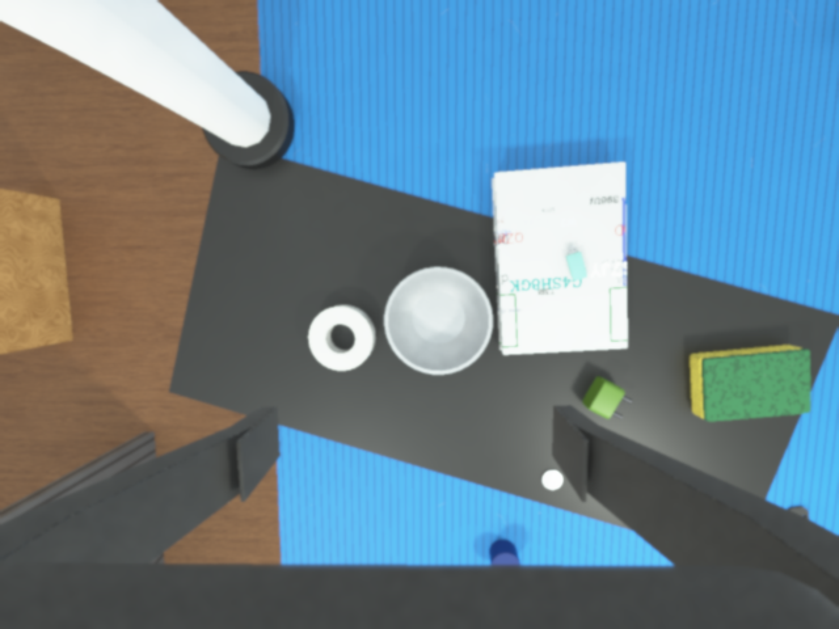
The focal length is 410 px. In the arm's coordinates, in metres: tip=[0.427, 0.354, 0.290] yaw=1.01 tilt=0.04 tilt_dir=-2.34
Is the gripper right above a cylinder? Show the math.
Cylinder: pixel (504, 553)
Spot straight below the gripper: (434, 319)
Error right in the picture ~ 0.072 m
Error up in the picture ~ -0.250 m
Picture right, in the arm's axes = (cos(yaw), sin(yaw)) = (cos(1.01), sin(1.01)) = (0.532, 0.847)
Picture up, in the arm's axes = (-sin(yaw), cos(yaw)) = (-0.847, 0.532)
Move = error right * picture right + error up * picture up = 0.072 * (0.532, 0.847) + (-0.250) * (-0.847, 0.532) = (0.250, -0.072) m
New position = tip + move = (0.427, 0.354) + (0.250, -0.072) = (0.677, 0.282) m
Length of the move = sqrt(0.250**2 + (-0.072)**2) = 0.260 m
Lined up (within 0.02 m)? 0.260 >= 0.02, so no
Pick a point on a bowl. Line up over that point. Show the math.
Bowl: pixel (438, 320)
Spot straight below the gripper: (434, 319)
Error right in the picture ~ 0.004 m
Error up in the picture ~ -0.001 m
Picture right, in the arm's axes = (cos(yaw), sin(yaw)) = (cos(1.01), sin(1.01)) = (0.532, 0.847)
Picture up, in the arm's axes = (-sin(yaw), cos(yaw)) = (-0.847, 0.532)
Move = error right * picture right + error up * picture up = 0.004 * (0.532, 0.847) + (-0.001) * (-0.847, 0.532) = (0.003, 0.003) m
New position = tip + move = (0.427, 0.354) + (0.003, 0.003) = (0.430, 0.357) m
Length of the move = sqrt(0.003**2 + 0.003**2) = 0.004 m
Lined up before moving (within 0.02 m)? 0.004 < 0.02, so yes
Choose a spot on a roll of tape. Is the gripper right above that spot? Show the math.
Roll of tape: pixel (325, 343)
Spot straight below the gripper: (434, 319)
Error right in the picture ~ -0.113 m
Error up in the picture ~ -0.023 m
Picture right, in the arm's axes = (cos(yaw), sin(yaw)) = (cos(1.01), sin(1.01)) = (0.532, 0.847)
Picture up, in the arm's axes = (-sin(yaw), cos(yaw)) = (-0.847, 0.532)
Move = error right * picture right + error up * picture up = -0.113 * (0.532, 0.847) + (-0.023) * (-0.847, 0.532) = (-0.041, -0.108) m
New position = tip + move = (0.427, 0.354) + (-0.041, -0.108) = (0.386, 0.246) m
Length of the move = sqrt((-0.041)**2 + (-0.108)**2) = 0.116 m
Lined up (within 0.02 m)? 0.116 >= 0.02, so no
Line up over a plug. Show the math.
Plug: pixel (576, 264)
Spot straight below the gripper: (434, 319)
Error right in the picture ~ 0.136 m
Error up in the picture ~ 0.056 m
Picture right, in the arm's axes = (cos(yaw), sin(yaw)) = (cos(1.01), sin(1.01)) = (0.532, 0.847)
Picture up, in the arm's axes = (-sin(yaw), cos(yaw)) = (-0.847, 0.532)
Move = error right * picture right + error up * picture up = 0.136 * (0.532, 0.847) + 0.056 * (-0.847, 0.532) = (0.025, 0.145) m
New position = tip + move = (0.427, 0.354) + (0.025, 0.145) = (0.452, 0.499) m
Length of the move = sqrt(0.025**2 + 0.145**2) = 0.147 m
Lined up before moving (within 0.02 m)? 0.147 >= 0.02, so no
